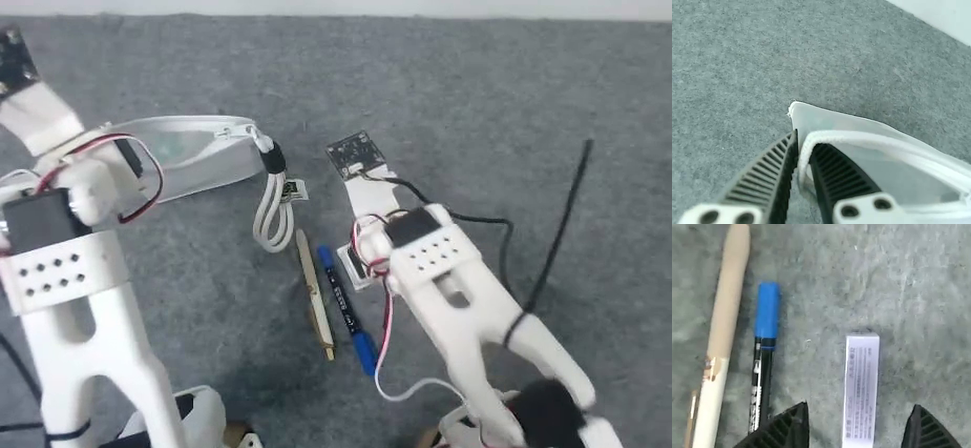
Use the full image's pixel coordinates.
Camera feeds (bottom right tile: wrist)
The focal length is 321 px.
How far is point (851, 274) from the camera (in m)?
0.155
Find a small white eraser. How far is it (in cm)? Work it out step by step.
Pixel: (859, 396)
Edges: (844, 395), (876, 397)
Size in the image = √((876 - 844)² + (397 - 395)²) = 32 px
Physical size ≈ 1.5 cm
Depth = focal length × physical size / size in the image = 321 × 1.5 / 32 = 15.0 cm
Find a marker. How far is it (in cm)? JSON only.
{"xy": [763, 362], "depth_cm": 15.5}
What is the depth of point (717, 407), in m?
0.161
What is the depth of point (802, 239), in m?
0.154
